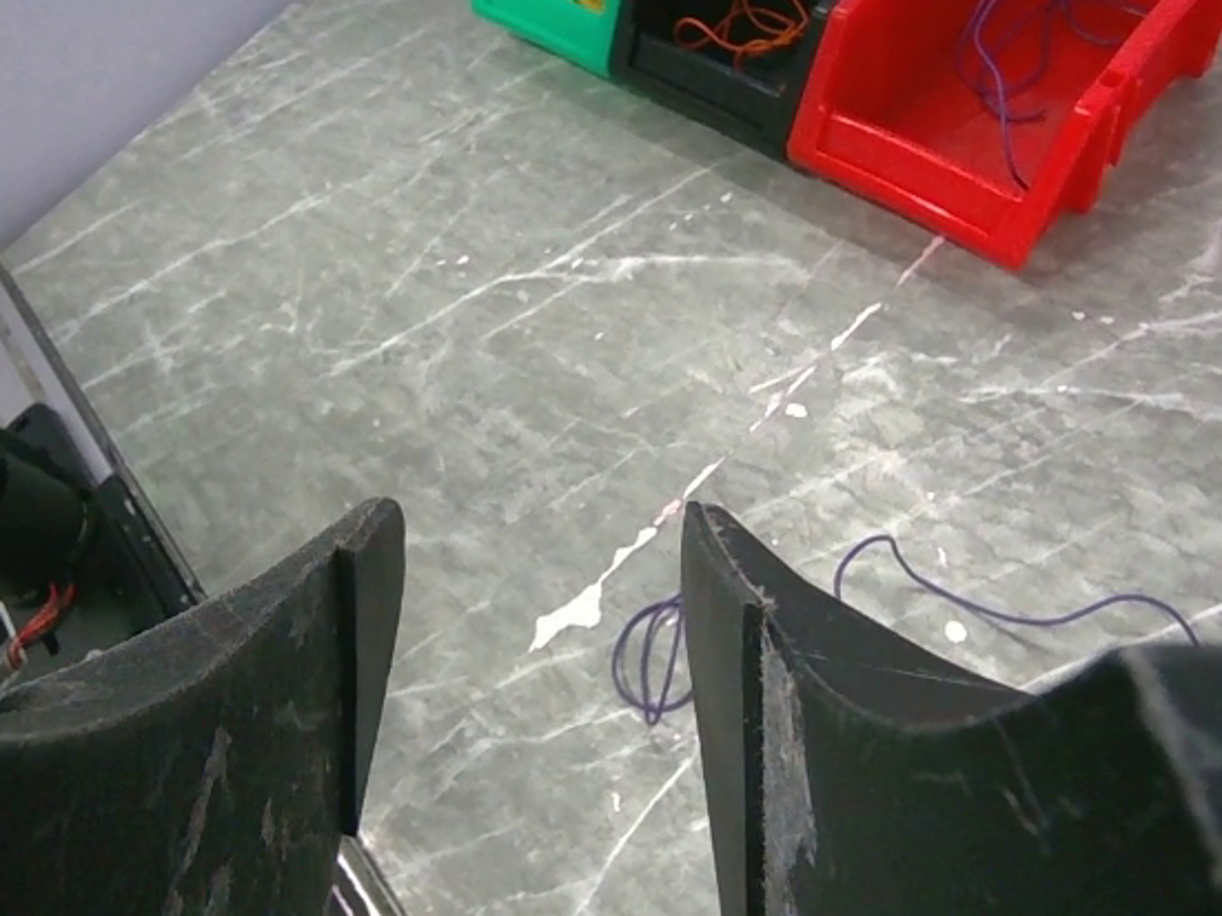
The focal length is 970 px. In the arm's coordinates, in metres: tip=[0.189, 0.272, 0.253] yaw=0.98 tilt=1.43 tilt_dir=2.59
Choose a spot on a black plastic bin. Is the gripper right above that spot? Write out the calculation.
Black plastic bin: at (735, 96)
Spot straight below the gripper: (770, 791)
Offset right in the picture ≈ 0.022 m, ignoring height (the point only appears left of the landing spot because of the viewpoint)
Offset up in the picture ≈ 0.306 m
Picture right, in the arm's axes = (cos(yaw), sin(yaw)) = (cos(0.98), sin(0.98)) = (0.557, 0.830)
Picture up, in the arm's axes = (-sin(yaw), cos(yaw)) = (-0.830, 0.557)
Move = offset right * picture right + offset up * picture up = 0.022 * (0.557, 0.830) + 0.306 * (-0.830, 0.557) = (-0.242, 0.189) m
Target = tip + move = (0.189, 0.272) + (-0.242, 0.189) = (-0.053, 0.461) m
Length of the move = sqrt((-0.242)^2 + 0.189^2) = 0.307 m
Lined up (within 0.02 m)? 0.307 >= 0.02, so no
